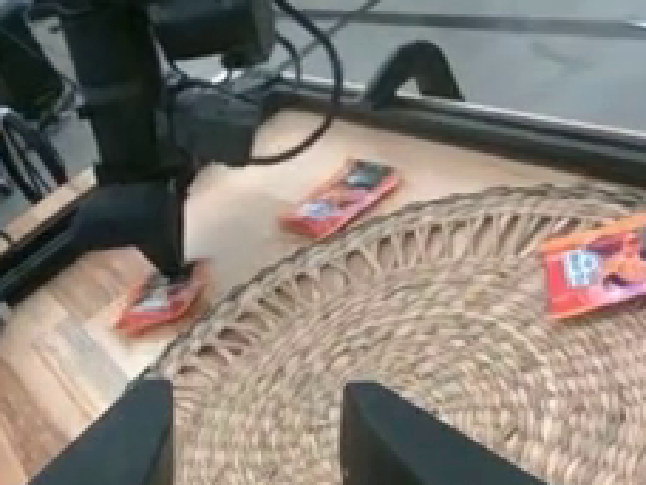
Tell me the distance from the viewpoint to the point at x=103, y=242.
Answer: ~57.1 cm
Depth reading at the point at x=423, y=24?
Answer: ~347.9 cm
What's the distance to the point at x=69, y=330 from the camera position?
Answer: ~67.3 cm
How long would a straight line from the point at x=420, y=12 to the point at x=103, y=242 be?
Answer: ~314.5 cm
